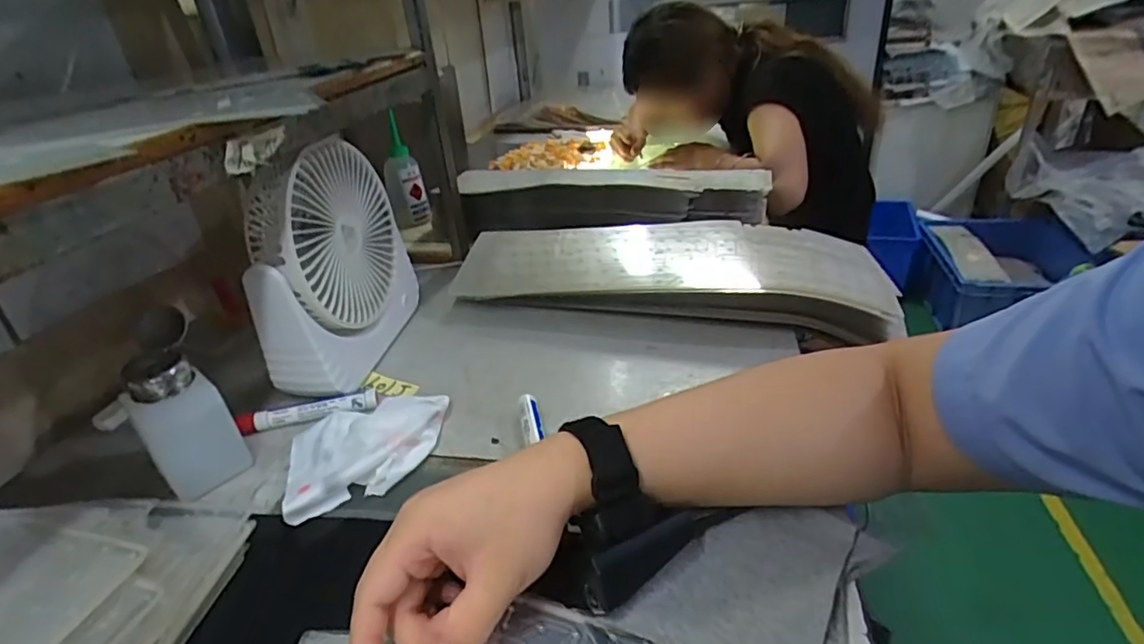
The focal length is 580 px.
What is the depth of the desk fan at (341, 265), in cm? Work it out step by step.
Edges: (331, 135), (330, 395)
Physical span ≈ 23.7 cm
Apparent span = √((331 - 330)² + (395 - 135)²) = 260 px
Distance from the camera = focal length · physical span / apparent span = 580 · 23.7 / 260 = 52.9 cm
